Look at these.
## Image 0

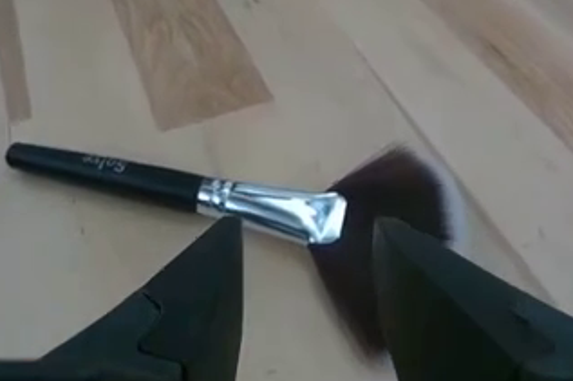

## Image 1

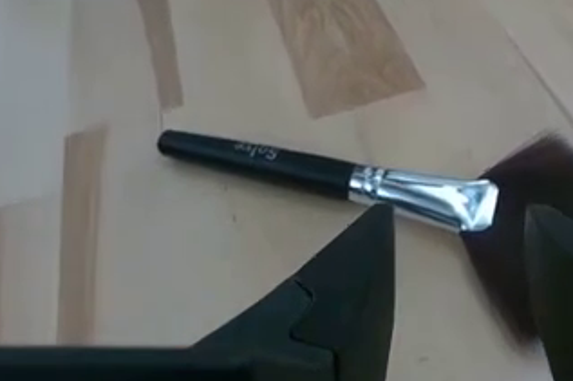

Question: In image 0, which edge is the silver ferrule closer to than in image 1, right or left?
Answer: left

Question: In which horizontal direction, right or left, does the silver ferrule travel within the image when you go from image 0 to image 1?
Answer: right

